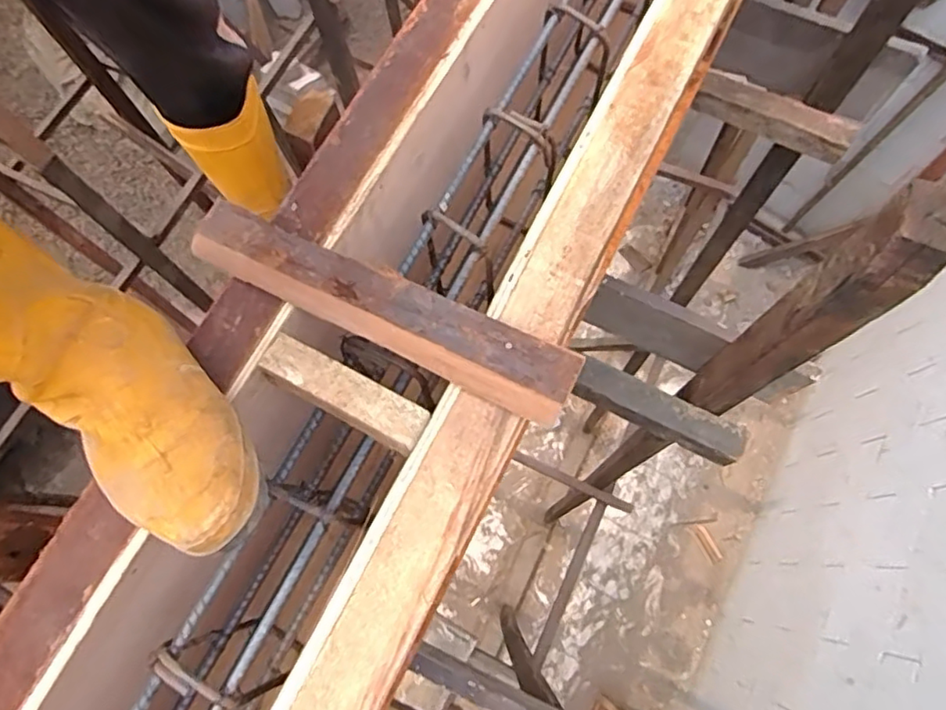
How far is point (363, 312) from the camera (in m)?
0.513
